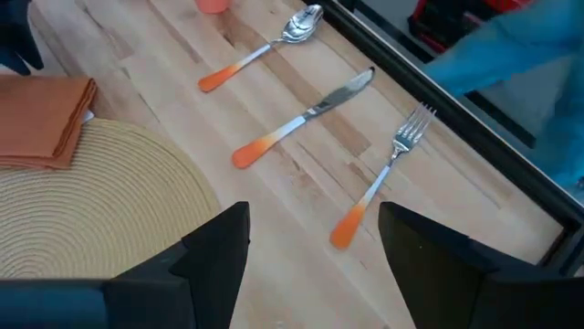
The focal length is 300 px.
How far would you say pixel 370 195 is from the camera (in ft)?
1.10

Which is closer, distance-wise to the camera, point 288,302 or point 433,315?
point 433,315

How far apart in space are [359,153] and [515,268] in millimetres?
300

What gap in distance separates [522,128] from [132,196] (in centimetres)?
167.5

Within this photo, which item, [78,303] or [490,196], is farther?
[490,196]

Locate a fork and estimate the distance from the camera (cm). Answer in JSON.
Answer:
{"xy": [381, 174], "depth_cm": 34.6}

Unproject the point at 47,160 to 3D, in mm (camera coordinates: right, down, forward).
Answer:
(-262, -6, 318)

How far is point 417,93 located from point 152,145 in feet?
1.10

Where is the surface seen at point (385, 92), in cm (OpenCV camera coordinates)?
(12.6, -9.7, 39.5)

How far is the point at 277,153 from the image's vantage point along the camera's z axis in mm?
349

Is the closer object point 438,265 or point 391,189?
point 438,265

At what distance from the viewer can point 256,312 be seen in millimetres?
280

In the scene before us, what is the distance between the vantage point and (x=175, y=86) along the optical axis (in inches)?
14.86

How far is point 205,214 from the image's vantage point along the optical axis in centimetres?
31.4

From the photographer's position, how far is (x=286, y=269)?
29.8cm

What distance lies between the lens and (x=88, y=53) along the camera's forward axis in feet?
1.27

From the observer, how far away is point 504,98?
1.46 m

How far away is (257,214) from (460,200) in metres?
0.23
